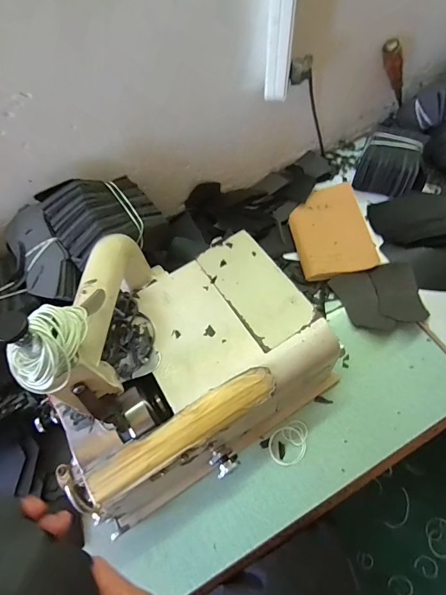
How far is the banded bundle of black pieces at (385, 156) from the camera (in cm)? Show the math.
Edge pixels: (353, 177), (426, 177)
Actual size parallel to the image plane ≈ 14.6 cm
Apparent size = 426 - 353 = 73 px
Focal length ≈ 360 px
Distance = focal length × actual size / apparent size = 360 × 14.6 / 73 = 72.0 cm
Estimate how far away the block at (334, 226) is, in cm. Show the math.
Edge pixels: (317, 189), (345, 273)
Actual size parallel to the image plane ≈ 16.6 cm
Apparent size = √((345 - 317)² + (273 - 189)²) = 89 px
Distance = focal length × actual size / apparent size = 360 × 16.6 / 89 = 67.1 cm
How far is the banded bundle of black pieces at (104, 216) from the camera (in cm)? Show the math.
Edge pixels: (53, 234), (146, 195)
Actual size parallel to the image plane ≈ 14.1 cm
Apparent size = √((146 - 53)² + (234 - 195)²) = 101 px
Distance = focal length × actual size / apparent size = 360 × 14.1 / 101 = 50.3 cm
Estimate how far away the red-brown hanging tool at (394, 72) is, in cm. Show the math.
Edge pixels: (392, 37), (399, 107)
Actual size parallel to the image plane ≈ 14.0 cm
Apparent size = √((399 - 392)² + (107 - 37)²) = 70 px
Distance = focal length × actual size / apparent size = 360 × 14.0 / 70 = 72.0 cm
